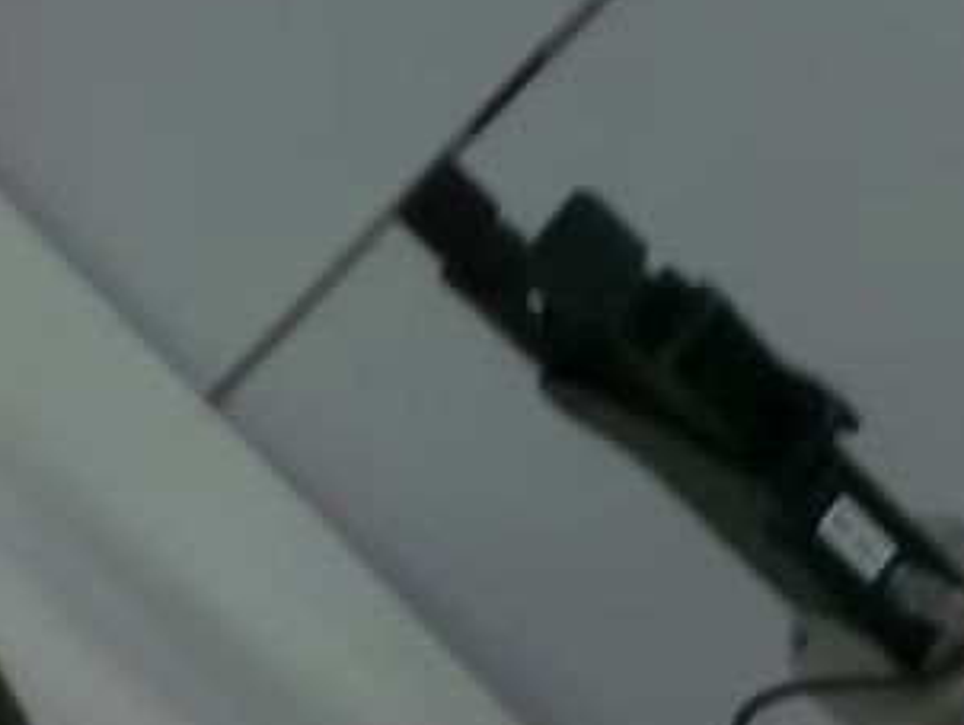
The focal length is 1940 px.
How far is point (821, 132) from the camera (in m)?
0.71
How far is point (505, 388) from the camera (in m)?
0.76
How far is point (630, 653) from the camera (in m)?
0.75
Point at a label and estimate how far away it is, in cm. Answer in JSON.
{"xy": [853, 534], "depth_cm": 44.7}
